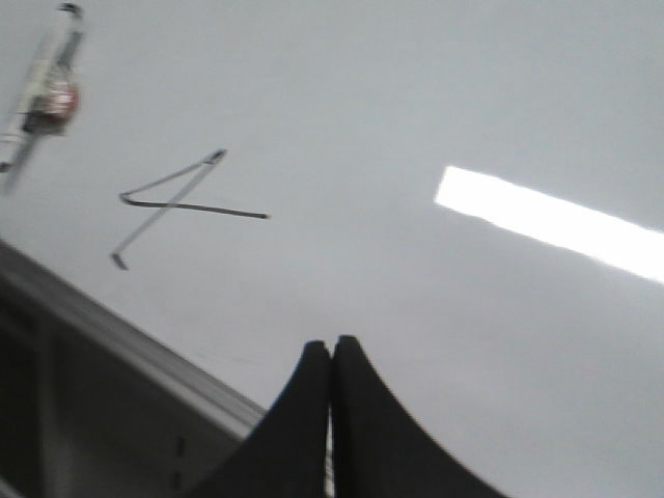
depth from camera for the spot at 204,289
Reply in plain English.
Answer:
The spot at 204,289 lies at roughly 0.30 meters from the camera.
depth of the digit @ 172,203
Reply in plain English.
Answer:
The digit @ 172,203 has a depth from the camera of 0.33 meters.
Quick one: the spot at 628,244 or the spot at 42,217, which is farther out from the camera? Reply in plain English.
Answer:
For the spot at 42,217 versus the spot at 628,244, the deeper object is the spot at 42,217.
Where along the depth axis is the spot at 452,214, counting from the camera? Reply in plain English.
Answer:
Along the camera's viewing axis, the spot at 452,214 is 0.30 meters out.
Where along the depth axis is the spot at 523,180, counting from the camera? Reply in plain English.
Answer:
The spot at 523,180 appears at a camera distance of 0.30 meters.
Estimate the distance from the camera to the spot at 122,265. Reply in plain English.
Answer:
In this image, the depth of the spot at 122,265 is roughly 0.32 meters.
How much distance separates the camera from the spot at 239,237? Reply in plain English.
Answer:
Along the camera's viewing axis, the spot at 239,237 is 0.31 meters out.
